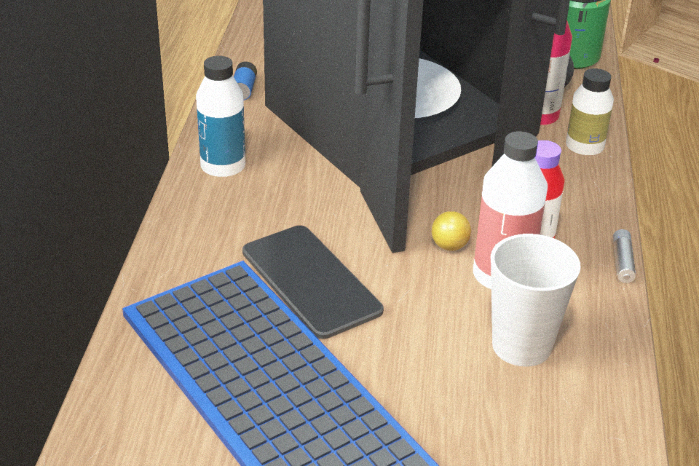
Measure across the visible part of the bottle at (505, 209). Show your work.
Physical size ≈ 5.8 cm
Edge pixels: (480, 206), (542, 214)
Size in pixels = √((542 − 480)² + (214 − 206)²) = 63 px
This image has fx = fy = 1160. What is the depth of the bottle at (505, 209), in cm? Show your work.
Depth = focal length × physical size ÷ size in pixels = 1160 × 5.8 ÷ 63 = 106.8 cm
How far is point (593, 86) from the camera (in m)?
1.274
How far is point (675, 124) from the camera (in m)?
2.582
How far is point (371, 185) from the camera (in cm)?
119.8
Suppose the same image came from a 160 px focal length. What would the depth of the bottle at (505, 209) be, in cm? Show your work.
Depth = focal length × physical size ÷ size in pixels = 160 × 5.8 ÷ 63 = 14.7 cm
